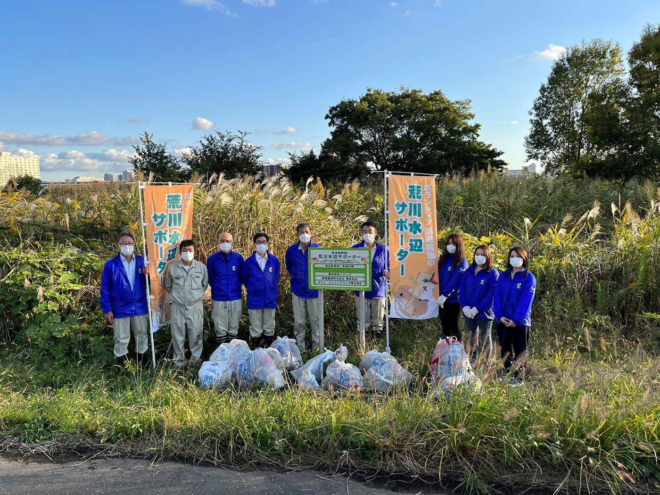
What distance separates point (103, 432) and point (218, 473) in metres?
1.17

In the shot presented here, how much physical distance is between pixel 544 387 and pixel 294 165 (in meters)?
19.3

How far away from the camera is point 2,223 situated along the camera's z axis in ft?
21.9

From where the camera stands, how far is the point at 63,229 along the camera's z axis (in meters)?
6.78

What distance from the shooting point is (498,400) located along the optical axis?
10.8 ft

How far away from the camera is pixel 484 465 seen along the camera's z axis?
3.04 metres

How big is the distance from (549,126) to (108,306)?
62.9ft

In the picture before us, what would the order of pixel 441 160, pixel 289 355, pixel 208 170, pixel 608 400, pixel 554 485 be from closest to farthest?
pixel 554 485
pixel 608 400
pixel 289 355
pixel 208 170
pixel 441 160

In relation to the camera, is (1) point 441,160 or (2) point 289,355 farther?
(1) point 441,160

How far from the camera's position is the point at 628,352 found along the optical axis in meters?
5.12

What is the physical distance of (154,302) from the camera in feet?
17.1

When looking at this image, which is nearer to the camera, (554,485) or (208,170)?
(554,485)

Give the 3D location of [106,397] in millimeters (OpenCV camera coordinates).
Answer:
(-2164, 1455, 4027)

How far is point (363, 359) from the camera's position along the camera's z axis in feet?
15.4

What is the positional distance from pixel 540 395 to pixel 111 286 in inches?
186

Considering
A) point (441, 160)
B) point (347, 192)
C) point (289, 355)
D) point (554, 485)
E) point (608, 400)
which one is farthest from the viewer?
point (441, 160)

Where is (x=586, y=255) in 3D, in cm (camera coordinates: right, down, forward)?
(399, 12, 647)

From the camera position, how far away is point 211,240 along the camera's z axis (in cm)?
647

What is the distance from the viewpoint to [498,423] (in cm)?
318

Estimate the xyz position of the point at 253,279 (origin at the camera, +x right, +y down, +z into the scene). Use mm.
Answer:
(-994, 413, 5391)

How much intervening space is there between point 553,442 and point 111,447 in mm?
3452

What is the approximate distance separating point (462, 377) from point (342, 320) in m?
2.58

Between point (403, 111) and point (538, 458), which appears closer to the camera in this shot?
point (538, 458)
